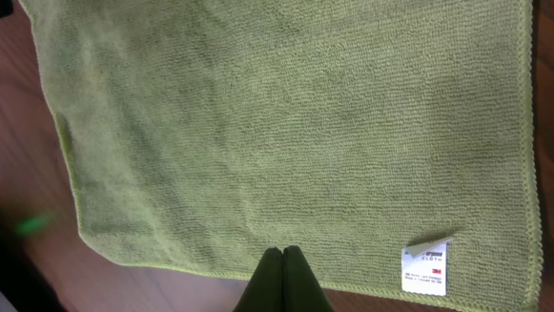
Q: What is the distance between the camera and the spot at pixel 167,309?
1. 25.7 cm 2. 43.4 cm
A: 1.
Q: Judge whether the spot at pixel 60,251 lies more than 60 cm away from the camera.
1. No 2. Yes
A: 1.
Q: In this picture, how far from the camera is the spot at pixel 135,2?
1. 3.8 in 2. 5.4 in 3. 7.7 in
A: 3.
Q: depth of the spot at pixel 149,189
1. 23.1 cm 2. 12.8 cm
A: 1.
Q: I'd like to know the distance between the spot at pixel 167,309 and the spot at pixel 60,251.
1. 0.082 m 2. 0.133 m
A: 2.
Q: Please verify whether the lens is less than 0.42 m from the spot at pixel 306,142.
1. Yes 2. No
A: 1.
